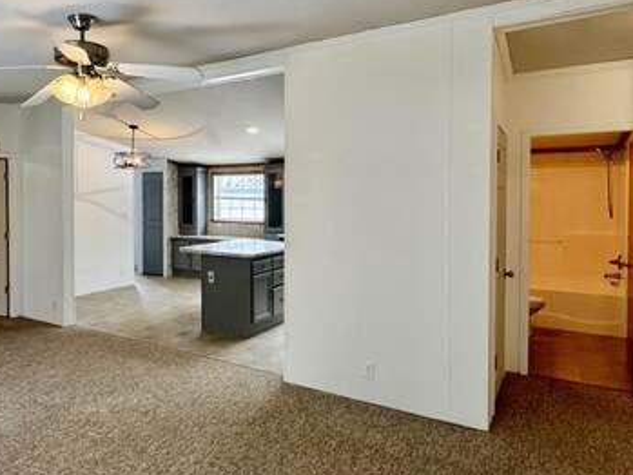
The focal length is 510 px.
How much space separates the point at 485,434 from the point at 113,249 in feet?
22.6

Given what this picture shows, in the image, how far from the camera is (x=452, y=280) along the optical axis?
10.9 ft

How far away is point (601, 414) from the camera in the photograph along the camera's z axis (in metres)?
3.74

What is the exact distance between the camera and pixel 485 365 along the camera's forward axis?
10.7 feet

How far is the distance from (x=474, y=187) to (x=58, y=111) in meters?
4.38

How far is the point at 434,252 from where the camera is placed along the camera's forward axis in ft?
11.0

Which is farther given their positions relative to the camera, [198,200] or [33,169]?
[198,200]

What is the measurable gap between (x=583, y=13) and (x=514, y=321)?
251cm

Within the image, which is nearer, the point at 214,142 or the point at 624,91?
the point at 624,91

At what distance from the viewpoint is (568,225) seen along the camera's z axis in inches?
267

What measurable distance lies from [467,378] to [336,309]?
3.00ft

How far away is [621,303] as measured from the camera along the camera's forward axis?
19.8 feet

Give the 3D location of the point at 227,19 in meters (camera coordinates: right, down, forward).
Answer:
(-0.53, -1.29, 2.87)

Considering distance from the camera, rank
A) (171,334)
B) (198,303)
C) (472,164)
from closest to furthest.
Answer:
(472,164) < (171,334) < (198,303)

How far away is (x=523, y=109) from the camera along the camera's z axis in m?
4.47

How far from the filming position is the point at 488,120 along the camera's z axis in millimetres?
3165

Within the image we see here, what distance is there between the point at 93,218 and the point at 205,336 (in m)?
3.91

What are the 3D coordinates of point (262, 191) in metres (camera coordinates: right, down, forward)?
(-1.07, -0.88, 9.40)

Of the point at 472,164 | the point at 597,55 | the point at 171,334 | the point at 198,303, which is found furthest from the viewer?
the point at 198,303

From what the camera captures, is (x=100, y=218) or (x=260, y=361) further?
(x=100, y=218)

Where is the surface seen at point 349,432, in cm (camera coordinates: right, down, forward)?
(16, 116, 321)

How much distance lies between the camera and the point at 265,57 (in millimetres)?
3811

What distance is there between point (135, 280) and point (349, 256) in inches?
255
